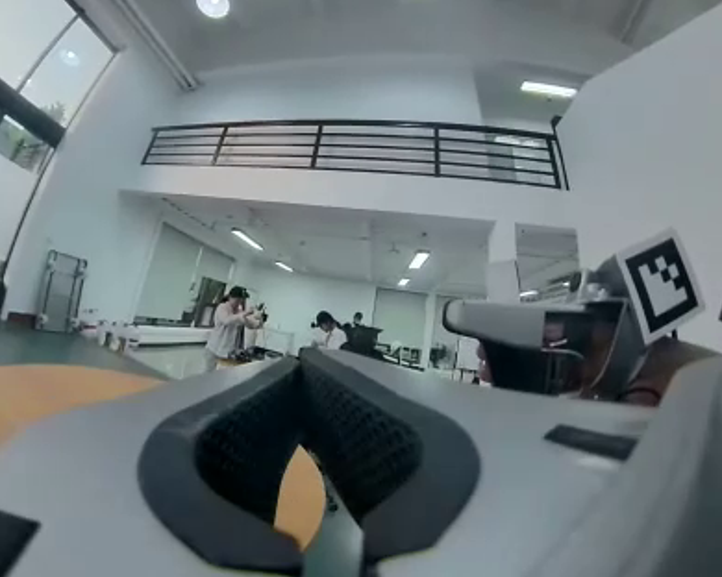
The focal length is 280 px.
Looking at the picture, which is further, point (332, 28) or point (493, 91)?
point (493, 91)

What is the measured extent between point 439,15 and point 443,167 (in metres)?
2.54

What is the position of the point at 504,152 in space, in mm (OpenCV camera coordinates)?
(1792, -1515, 3049)

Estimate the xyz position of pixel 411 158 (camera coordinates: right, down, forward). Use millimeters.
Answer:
(628, -1440, 2989)

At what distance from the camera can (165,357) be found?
416.5 cm

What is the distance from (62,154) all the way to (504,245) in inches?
201.42

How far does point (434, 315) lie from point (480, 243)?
3.37 m

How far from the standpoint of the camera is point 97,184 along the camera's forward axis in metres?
2.52

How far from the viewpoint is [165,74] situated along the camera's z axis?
2.95 m

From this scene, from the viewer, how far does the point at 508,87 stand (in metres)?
3.87

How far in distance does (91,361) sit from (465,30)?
20.974ft

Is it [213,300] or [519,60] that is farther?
[213,300]

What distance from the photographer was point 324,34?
3.06 m

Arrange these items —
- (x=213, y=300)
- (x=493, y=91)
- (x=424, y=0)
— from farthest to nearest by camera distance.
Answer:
(x=213, y=300) > (x=493, y=91) > (x=424, y=0)

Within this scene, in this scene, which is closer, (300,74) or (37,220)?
(37,220)

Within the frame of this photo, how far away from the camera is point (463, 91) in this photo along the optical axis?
3.11 metres

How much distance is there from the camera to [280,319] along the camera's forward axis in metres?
6.61

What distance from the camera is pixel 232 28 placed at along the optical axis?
118.80 inches

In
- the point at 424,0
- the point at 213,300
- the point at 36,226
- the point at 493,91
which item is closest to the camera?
the point at 36,226

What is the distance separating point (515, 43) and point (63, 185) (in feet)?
21.10

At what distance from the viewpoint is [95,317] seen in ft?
9.92

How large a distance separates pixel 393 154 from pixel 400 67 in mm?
1516

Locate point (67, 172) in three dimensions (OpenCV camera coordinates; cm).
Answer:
(-357.8, -124.6, 205.3)
